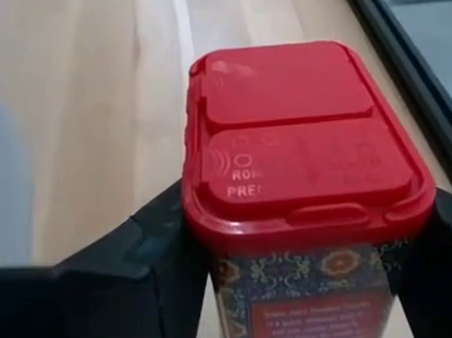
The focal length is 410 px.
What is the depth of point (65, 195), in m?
0.24
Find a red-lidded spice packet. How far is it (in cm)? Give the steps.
Location: (303, 150)
Endpoints: (182, 193), (435, 193)
Apparent span = 435 - 182 = 253 px
Real span ≈ 4.5 cm
Depth = focal length × real span / apparent span = 410 × 4.5 / 253 = 7.3 cm
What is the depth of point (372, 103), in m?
0.09
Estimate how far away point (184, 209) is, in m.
0.07
